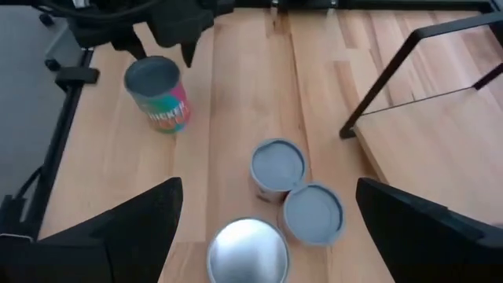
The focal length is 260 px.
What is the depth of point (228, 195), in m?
0.325
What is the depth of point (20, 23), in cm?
155.6
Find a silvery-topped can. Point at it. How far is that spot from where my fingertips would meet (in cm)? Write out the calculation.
Where the fingertips would meet: pixel (274, 186), depth ~ 10.9 cm
Silvery-topped can: pixel (247, 252), depth ~ 20.8 cm
Ahead = object depth - fingertip depth = 20.8 - 10.9 = 9.9 cm
Right of the fingertips ~ -1.2 cm
Down from the fingertips ~ 7.1 cm
Straight-line distance = sqrt(ahead**2 + right**2 + down**2) = sqrt(9.9**2 + (-1.2)**2 + 7.1**2) = 12.2 cm
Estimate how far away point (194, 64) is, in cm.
41.8
